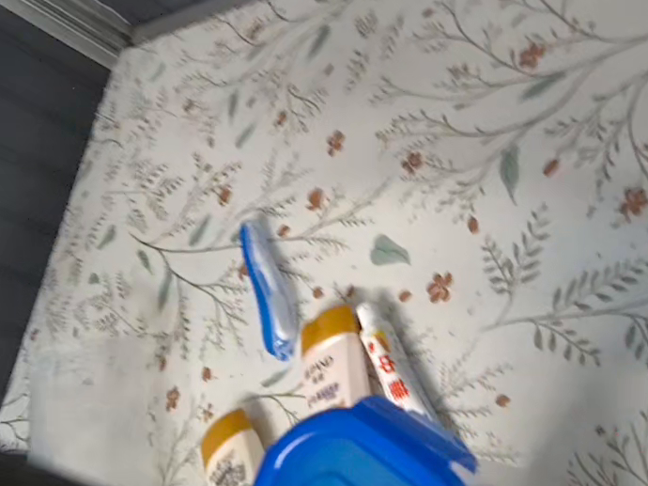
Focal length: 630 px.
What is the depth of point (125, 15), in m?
0.760
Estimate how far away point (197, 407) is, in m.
0.450
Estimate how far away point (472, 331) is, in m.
0.330
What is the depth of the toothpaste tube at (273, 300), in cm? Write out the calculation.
Physical size: about 9.8 cm
Edges: (256, 226), (287, 360)
Apparent size = sqrt((287 - 256)^2 + (360 - 226)^2) = 138 px
Depth = focal length * physical size / apparent size = 630 * 9.8 / 138 = 44.7 cm
